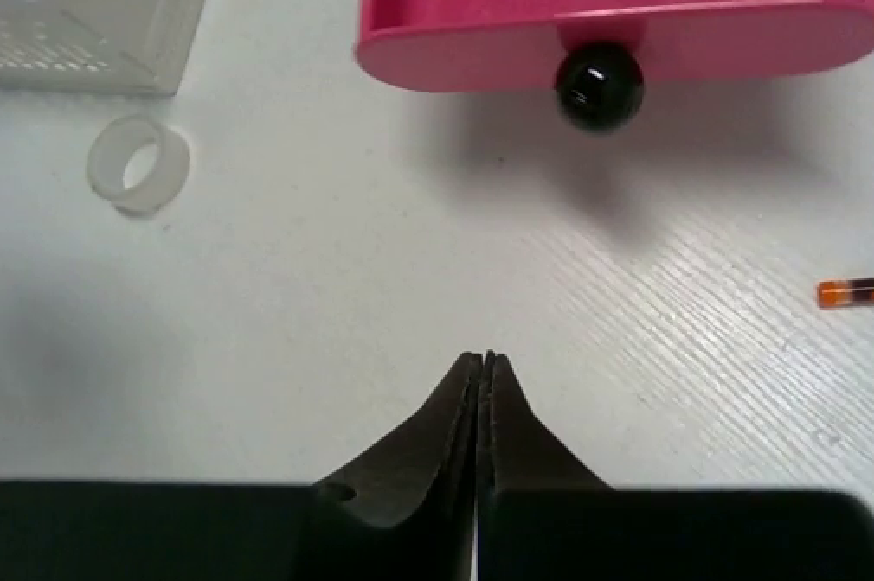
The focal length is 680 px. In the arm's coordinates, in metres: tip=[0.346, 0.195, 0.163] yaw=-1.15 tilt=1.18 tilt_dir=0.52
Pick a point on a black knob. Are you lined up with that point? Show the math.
Black knob: at (599, 85)
Where the gripper would land if lowered vertically: (581, 429)
Gap right in the picture ≈ 0.022 m
Gap up in the picture ≈ 0.102 m
Picture right, in the arm's axes = (cos(yaw), sin(yaw)) = (cos(-1.15), sin(-1.15)) = (0.408, -0.913)
Picture up, in the arm's axes = (-sin(yaw), cos(yaw)) = (0.913, 0.408)
Move = gap right × picture right + gap up × picture up = 0.022 × (0.408, -0.913) + 0.102 × (0.913, 0.408) = (0.102, 0.022) m
Goal = tip + move = (0.346, 0.195) + (0.102, 0.022) = (0.448, 0.217) m
Distance to move = √(0.102² + 0.022²) = 0.104 m
Lined up (within 0.02 m)? 0.104 ≥ 0.02, so no
